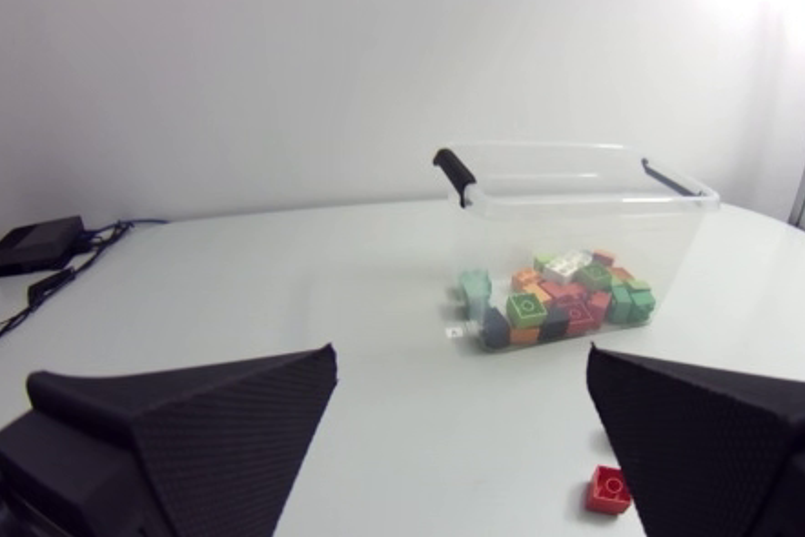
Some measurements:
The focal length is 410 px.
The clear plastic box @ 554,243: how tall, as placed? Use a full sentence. The clear plastic box @ 554,243 stands 180 millimetres high.
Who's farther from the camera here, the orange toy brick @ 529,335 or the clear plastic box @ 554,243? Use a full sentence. Measured from the camera, the farther of the orange toy brick @ 529,335 and the clear plastic box @ 554,243 is the orange toy brick.
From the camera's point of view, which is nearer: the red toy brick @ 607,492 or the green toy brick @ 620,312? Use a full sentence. Of the red toy brick @ 607,492 and the green toy brick @ 620,312, the lower depth value goes to the red toy brick.
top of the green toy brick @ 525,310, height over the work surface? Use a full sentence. Measured up from the work surface, the highest point of the green toy brick @ 525,310 is at 67 millimetres.
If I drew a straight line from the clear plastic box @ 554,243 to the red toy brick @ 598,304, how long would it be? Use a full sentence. The clear plastic box @ 554,243 and the red toy brick @ 598,304 sit about 113 millimetres from each other.
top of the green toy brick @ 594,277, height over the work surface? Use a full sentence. The top of the green toy brick @ 594,277 is 96 millimetres above the work surface.
